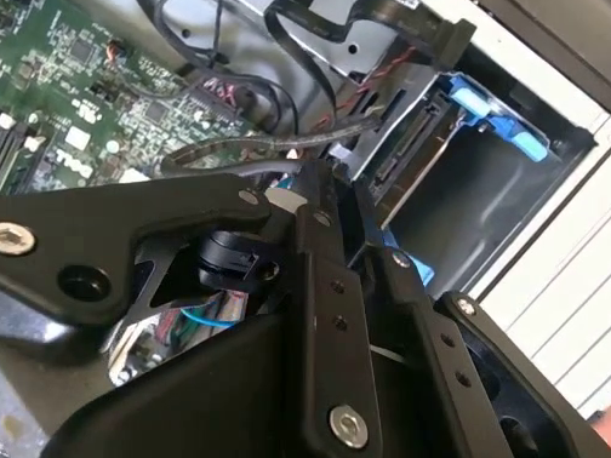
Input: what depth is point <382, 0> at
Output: Roughly 0.142 metres
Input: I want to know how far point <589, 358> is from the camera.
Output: Roughly 0.419 metres
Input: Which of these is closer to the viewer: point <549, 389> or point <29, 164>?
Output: Point <549, 389>
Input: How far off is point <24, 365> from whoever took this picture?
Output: Roughly 0.066 metres
